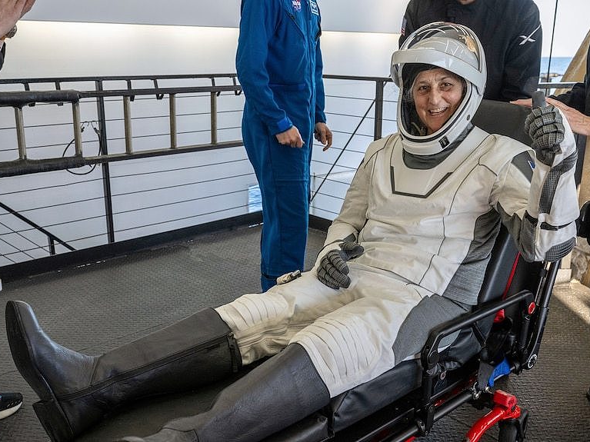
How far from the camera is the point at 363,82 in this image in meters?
7.09

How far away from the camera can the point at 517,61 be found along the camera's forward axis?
214cm

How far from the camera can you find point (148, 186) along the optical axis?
5.59 meters

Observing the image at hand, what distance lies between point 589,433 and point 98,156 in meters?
2.69

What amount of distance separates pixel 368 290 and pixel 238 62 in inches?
44.4

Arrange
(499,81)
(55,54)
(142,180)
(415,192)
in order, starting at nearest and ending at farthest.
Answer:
(415,192)
(499,81)
(55,54)
(142,180)

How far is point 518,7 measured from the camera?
213cm

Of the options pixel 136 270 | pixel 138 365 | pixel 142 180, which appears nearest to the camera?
pixel 138 365

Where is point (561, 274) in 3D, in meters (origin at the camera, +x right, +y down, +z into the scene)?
(1.42, 0.29, 3.18)

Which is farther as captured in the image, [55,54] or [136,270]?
[55,54]

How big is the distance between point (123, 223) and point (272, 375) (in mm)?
4444

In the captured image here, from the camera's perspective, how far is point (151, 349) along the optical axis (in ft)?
4.90

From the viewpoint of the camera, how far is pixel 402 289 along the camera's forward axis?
63.3 inches

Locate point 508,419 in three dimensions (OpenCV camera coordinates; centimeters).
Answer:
(60, 56, 167)

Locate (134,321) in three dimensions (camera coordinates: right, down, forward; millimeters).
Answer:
(-748, 469, 2816)

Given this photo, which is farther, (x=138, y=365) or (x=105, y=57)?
(x=105, y=57)

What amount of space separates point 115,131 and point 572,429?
4.19m

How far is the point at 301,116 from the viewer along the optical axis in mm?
2482

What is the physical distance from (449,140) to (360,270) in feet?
1.50

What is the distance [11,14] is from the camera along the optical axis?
4.71 feet

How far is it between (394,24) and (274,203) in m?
4.58

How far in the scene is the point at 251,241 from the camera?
12.9 ft

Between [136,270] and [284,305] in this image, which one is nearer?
[284,305]
